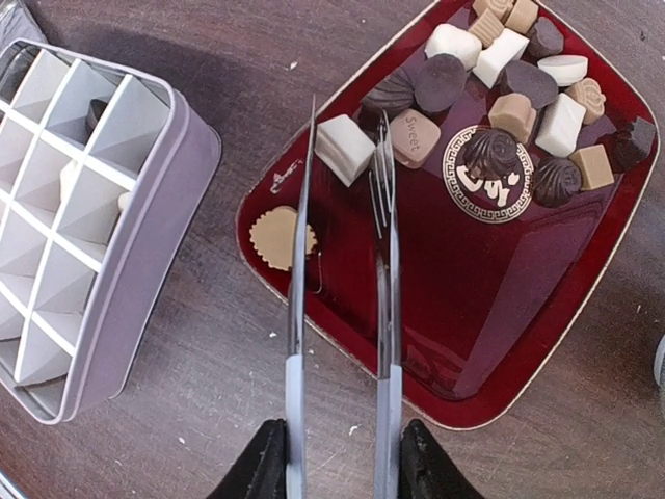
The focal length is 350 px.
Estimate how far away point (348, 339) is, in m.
0.162
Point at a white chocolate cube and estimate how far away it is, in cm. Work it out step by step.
Location: (344, 149)
Edges: (321, 123), (365, 169)
Size in pixels = sqrt((365 - 321)^2 + (169 - 123)^2) = 64 px
Real size: about 3.0 cm
Depth = focal length * real size / size in pixels = 350 * 3.0 / 64 = 16.4 cm
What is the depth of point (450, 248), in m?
0.176
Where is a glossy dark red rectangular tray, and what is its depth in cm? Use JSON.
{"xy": [488, 313], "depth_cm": 17.3}
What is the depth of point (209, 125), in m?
0.186
